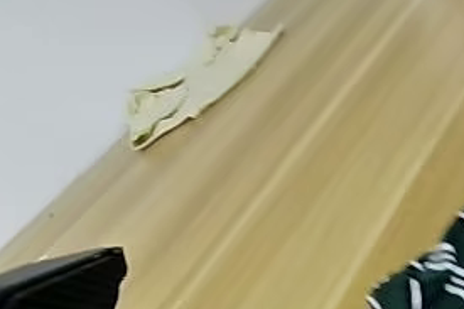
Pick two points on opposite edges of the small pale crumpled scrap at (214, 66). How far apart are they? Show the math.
True size ≈ 22.1 cm
Edge pixels: (127, 132), (262, 31)
Apparent size = sqrt((262 - 127)^2 + (132 - 31)^2) = 169 px
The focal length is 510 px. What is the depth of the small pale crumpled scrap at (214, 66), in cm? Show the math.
Depth = focal length * true size / apparent size = 510 * 22.1 / 169 = 66.7 cm
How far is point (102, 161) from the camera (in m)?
0.668
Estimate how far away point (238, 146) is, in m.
0.452
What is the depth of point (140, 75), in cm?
70.0
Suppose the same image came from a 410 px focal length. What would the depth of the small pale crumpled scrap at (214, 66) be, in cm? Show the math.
Depth = focal length * true size / apparent size = 410 * 22.1 / 169 = 53.6 cm
